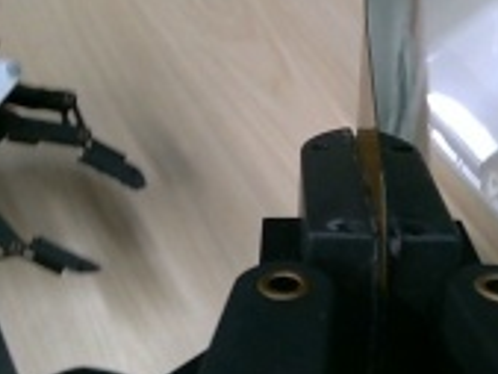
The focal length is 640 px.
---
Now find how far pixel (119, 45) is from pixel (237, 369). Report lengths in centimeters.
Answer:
46.7
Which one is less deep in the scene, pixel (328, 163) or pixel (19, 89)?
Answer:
pixel (328, 163)
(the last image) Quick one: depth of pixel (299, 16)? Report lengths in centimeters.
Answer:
46.1
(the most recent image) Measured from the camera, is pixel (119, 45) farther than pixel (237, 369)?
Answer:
yes
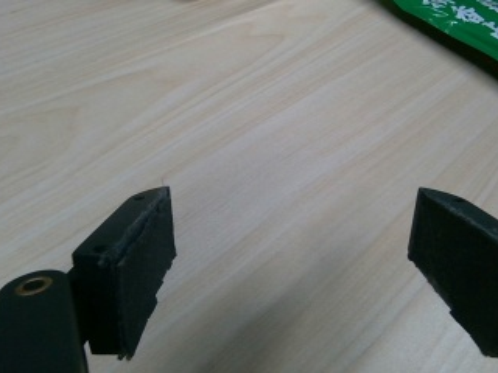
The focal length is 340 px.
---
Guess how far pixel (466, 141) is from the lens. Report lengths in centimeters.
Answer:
18.8
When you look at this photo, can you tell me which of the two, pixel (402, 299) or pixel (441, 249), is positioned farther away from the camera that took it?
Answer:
pixel (402, 299)
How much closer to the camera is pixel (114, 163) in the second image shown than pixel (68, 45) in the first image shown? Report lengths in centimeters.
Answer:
34.8
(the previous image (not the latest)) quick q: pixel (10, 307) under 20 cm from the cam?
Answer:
no
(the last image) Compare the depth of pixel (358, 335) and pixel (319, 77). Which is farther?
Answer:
pixel (319, 77)
